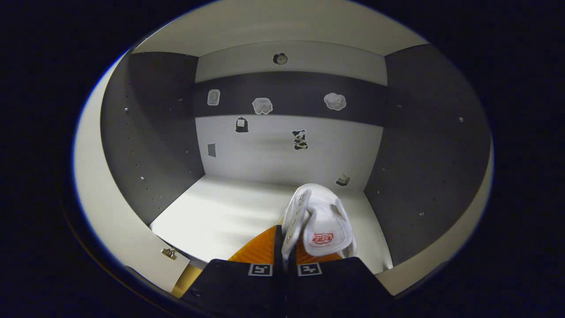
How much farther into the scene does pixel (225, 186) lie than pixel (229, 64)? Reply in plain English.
Roughly 10.8 cm.

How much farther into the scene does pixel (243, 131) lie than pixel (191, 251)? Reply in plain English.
Roughly 17.8 cm.

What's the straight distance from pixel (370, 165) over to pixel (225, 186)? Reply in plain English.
Best guess: 39.8 cm.

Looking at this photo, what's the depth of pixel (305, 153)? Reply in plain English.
34.1 cm.

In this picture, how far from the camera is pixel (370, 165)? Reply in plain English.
Roughly 32.6 cm from the viewpoint.

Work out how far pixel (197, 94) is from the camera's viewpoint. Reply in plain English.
Somewhere near 29.9 cm.

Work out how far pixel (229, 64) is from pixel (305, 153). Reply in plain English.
Around 33.1 cm.

